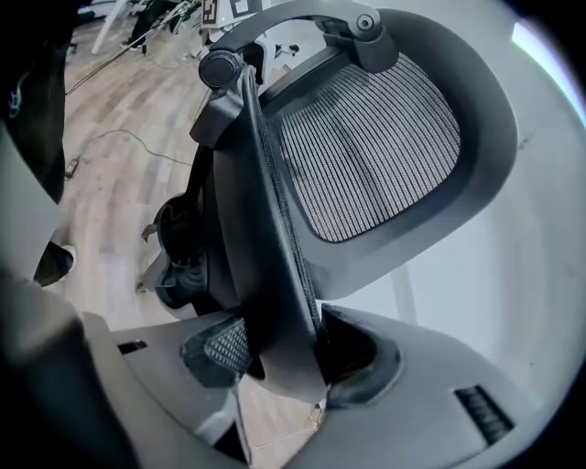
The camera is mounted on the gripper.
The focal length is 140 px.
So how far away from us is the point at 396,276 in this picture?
I'd estimate 128.2 cm.
